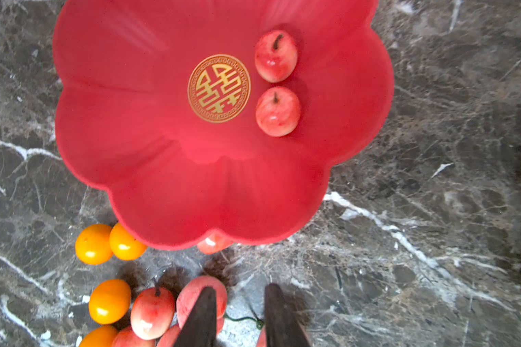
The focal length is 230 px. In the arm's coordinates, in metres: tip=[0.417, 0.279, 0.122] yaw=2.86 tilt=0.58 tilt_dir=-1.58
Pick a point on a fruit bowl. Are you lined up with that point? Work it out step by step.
Fruit bowl: at (162, 139)
Going straight down, the gripper lands at: (262, 242)
Gap right in the image ≈ -0.092 m
Gap up in the image ≈ 0.086 m
Image right, in the arm's axes = (cos(yaw), sin(yaw)) = (cos(2.86), sin(2.86)) = (-0.961, 0.278)
Image up, in the arm's axes = (-sin(yaw), cos(yaw)) = (-0.278, -0.961)
Move = gap right × image right + gap up × image up = -0.092 × (-0.961, 0.278) + 0.086 × (-0.278, -0.961) = (0.065, -0.108) m
Goal = tip + move = (0.417, 0.279) + (0.065, -0.108) = (0.482, 0.171) m
Length of the move = √(0.065² + (-0.108)²) = 0.126 m
Lined up (within 0.02 m)? 0.126 ≥ 0.02, so no
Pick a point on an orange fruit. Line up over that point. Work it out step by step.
Orange fruit: at (94, 252)
Going straight down, the gripper lands at: (262, 242)
Gap right in the image ≈ -0.142 m
Gap up in the image ≈ -0.010 m
Image right, in the arm's axes = (cos(yaw), sin(yaw)) = (cos(2.86), sin(2.86)) = (-0.961, 0.278)
Image up, in the arm's axes = (-sin(yaw), cos(yaw)) = (-0.278, -0.961)
Move = gap right × image right + gap up × image up = -0.142 × (-0.961, 0.278) + (-0.010) × (-0.278, -0.961) = (0.139, -0.030) m
Goal = tip + move = (0.417, 0.279) + (0.139, -0.030) = (0.556, 0.249) m
Length of the move = √(0.139² + (-0.030)²) = 0.142 m
Lined up to begin with (within 0.02 m)? 0.142 ≥ 0.02, so no
